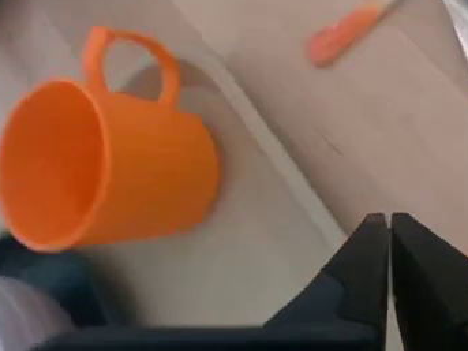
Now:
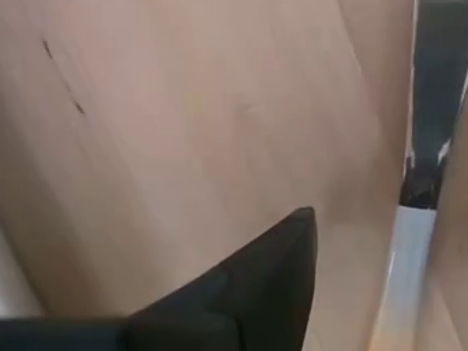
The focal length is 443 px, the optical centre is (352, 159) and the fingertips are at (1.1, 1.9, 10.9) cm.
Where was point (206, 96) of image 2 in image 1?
[391, 120]
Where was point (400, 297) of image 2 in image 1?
out of view
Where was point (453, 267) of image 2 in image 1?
out of view
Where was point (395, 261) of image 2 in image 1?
out of view
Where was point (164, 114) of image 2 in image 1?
[376, 136]
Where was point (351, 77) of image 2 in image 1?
[447, 84]
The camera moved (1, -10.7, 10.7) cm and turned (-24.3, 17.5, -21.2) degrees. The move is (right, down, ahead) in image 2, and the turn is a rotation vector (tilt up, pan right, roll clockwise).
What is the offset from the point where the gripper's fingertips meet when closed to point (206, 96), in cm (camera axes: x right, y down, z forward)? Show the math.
Match in image 1: (391, 120)
Lens distortion: small
With the camera's turn undone = (391, 120) rotated by (24.3, -17.5, 21.2) degrees = (304, -96)
Shift in y = -96 - 96 = -192 px
Pixels from centre = -96 - 159 = -255 px
Depth = (focal length * move down - pixels from centre * move ahead) / shift = (443 * (-10.7) - (-255) * 10.7) / (-192) = (-4740.1 - (-2728.5)) / (-192) = -2011.6 / (-192) = 10.5 cm
Right of the camera = (x - centre x) * depth / focal length = (206 - 352) * 10.5 / 443 = -3.5 cm
Down from the camera = (y - centre y) * depth / focal length = (96 - 159) * 10.5 / 443 = -1.5 cm
From the fingertips = (right, down, depth) - fingertips = (-3.5, -1.5, 10.5) - (1.1, 1.9, 10.9) = (-4.6, -3.4, -0.4) cm
Between the fingers? no
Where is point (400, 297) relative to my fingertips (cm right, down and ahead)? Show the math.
Match in image 1: out of view, so can't triangulate
Depth by eye: about 10.9 cm
Right of the camera = (x - centre x) * depth / focal length = (400 - 352) * 10.9 / 443 = 1.2 cm
Down from the camera = (y - centre y) * depth / focal length = (297 - 159) * 10.9 / 443 = 3.4 cm
From the fingertips = (right, down, depth) - fingertips = (1.2, 3.4, 10.9) - (1.1, 1.9, 10.9) = (0.1, 1.5, 0.0) cm
Between the fingers? maybe
